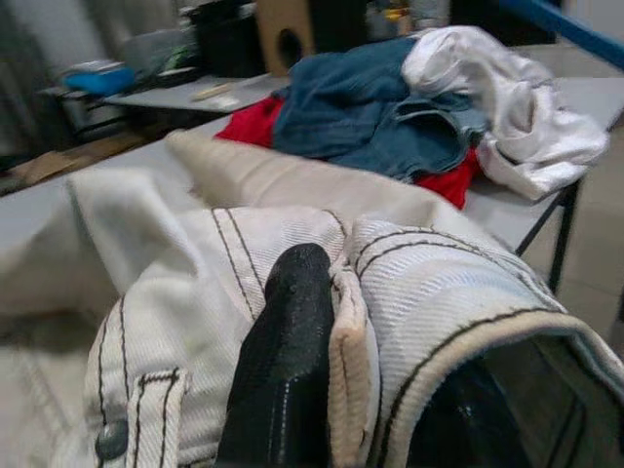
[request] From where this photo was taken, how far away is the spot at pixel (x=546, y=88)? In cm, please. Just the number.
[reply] 50.0
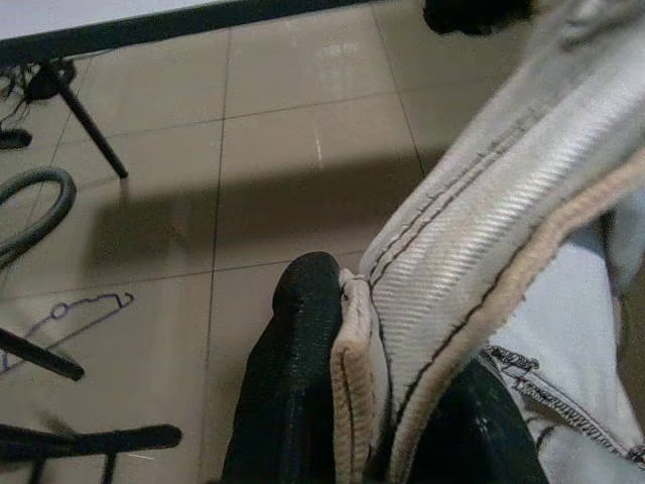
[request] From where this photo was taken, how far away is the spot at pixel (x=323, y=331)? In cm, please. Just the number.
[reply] 6.3
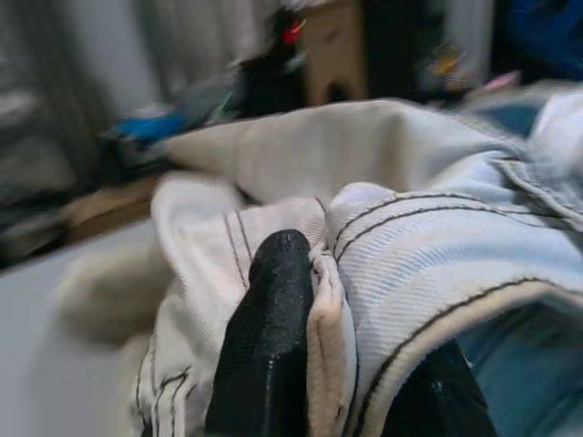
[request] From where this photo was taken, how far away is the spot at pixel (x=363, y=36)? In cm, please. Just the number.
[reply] 85.2
